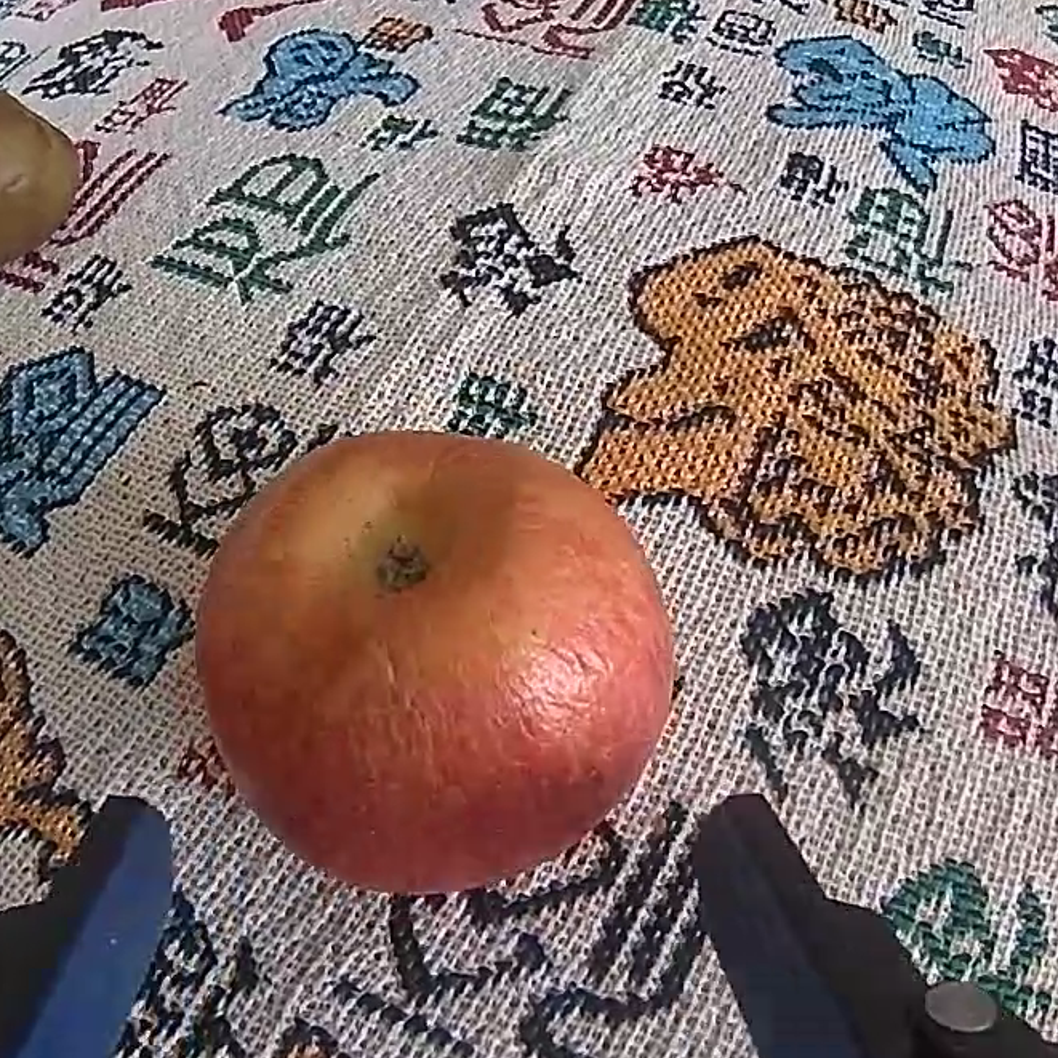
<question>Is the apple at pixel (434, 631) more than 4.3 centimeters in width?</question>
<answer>Yep.</answer>
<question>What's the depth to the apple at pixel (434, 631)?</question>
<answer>11.4 centimeters.</answer>
